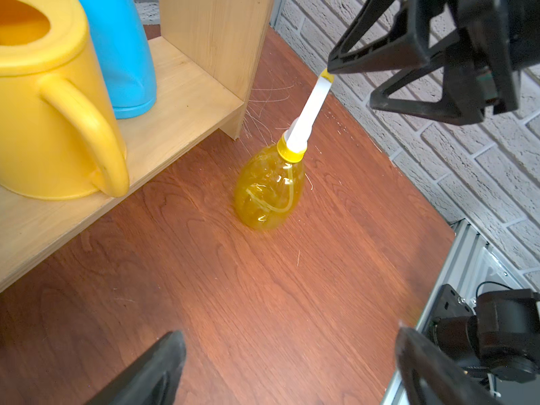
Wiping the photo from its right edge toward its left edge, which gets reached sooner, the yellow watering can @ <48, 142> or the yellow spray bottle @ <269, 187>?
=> the yellow spray bottle
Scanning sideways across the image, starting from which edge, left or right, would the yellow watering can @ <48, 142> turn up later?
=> right
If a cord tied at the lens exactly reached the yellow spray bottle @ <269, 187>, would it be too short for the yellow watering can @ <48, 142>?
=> no
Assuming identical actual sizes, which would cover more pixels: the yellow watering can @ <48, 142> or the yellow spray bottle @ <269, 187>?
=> the yellow watering can
